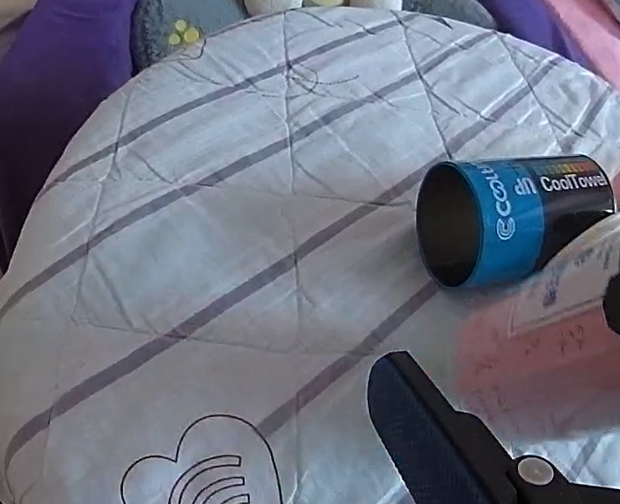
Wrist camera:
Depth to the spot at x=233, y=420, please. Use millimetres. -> 226 mm.
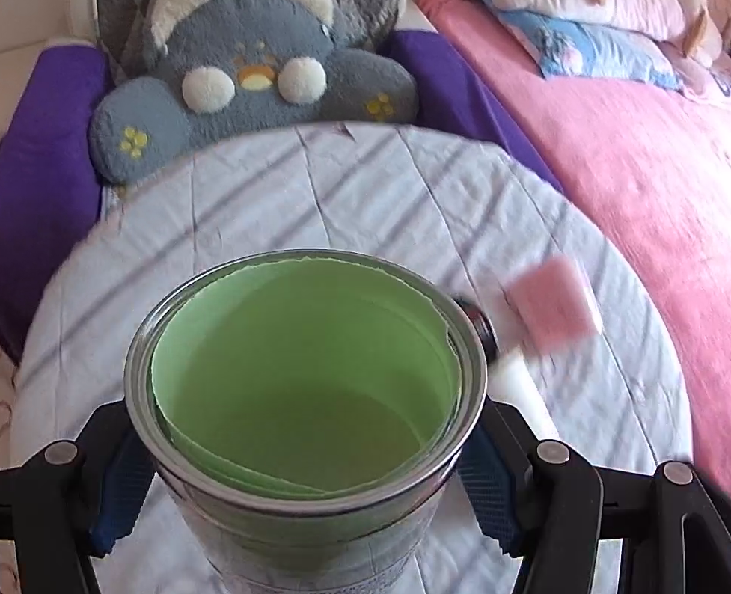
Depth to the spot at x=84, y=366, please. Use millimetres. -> 279 mm.
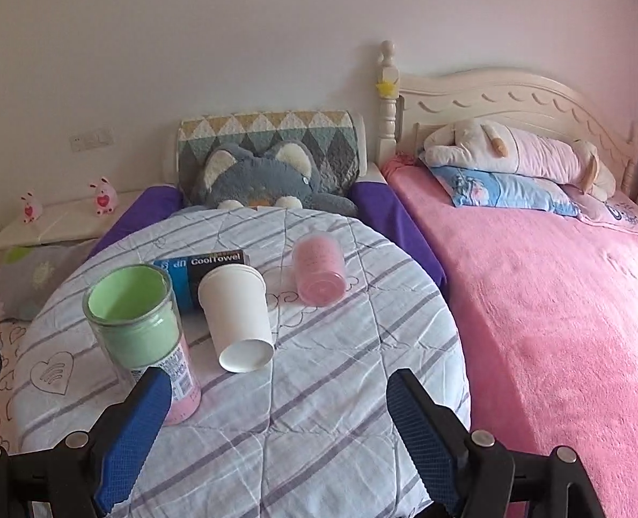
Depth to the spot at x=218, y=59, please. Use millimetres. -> 1116 mm.
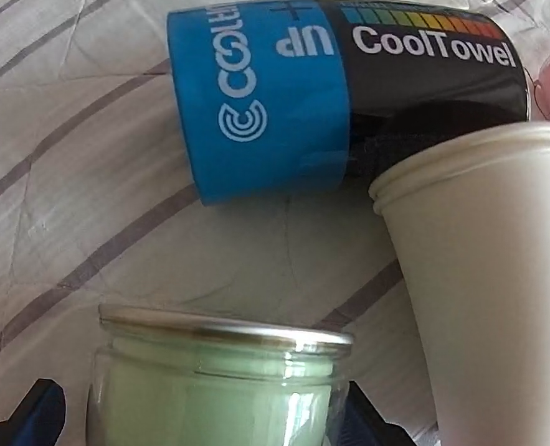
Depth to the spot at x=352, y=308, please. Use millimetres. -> 132 mm.
